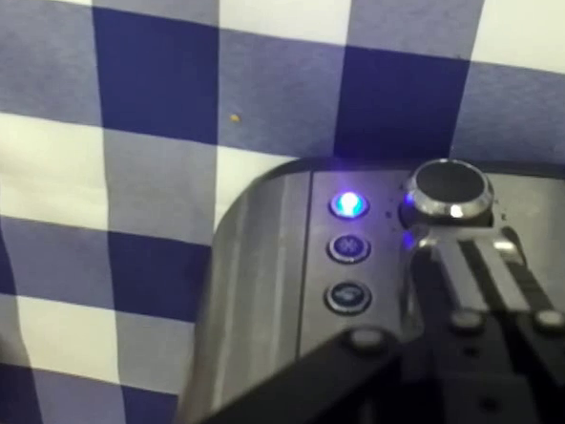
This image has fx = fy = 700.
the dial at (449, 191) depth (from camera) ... 19 centimeters
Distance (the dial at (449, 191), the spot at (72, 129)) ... 14 centimeters
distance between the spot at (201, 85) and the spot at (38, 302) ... 12 centimeters
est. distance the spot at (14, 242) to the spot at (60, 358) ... 6 centimeters
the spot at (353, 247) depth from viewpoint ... 19 centimeters
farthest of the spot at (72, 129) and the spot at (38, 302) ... the spot at (38, 302)
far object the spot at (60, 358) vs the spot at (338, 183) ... the spot at (60, 358)
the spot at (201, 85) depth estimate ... 23 centimeters
